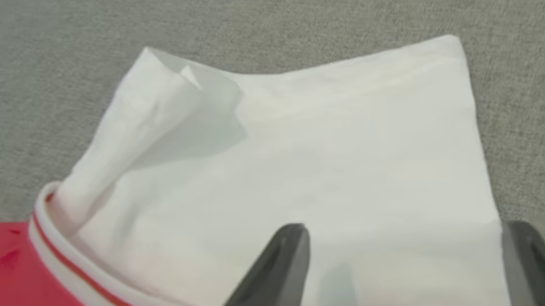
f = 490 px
Input: What is the distance between the camera and the surface at x=151, y=281?
Output: 141 millimetres
Input: Is distance camera to the surface at x=433, y=181 smaller than 70 millimetres? Yes or no?
Output: No
Input: Judge whether the surface at x=265, y=153 lies more than 300 millimetres away from the camera. Yes or no?
Output: No
Input: Is the gap between the camera and the surface at x=284, y=272 smaller than 120 millimetres? Yes or no?
Output: Yes
Input: How far off is the surface at x=482, y=159 from whoever took this picture?
Output: 132 millimetres
Input: Estimate the distance from the camera to the surface at x=364, y=70.
Output: 169 millimetres
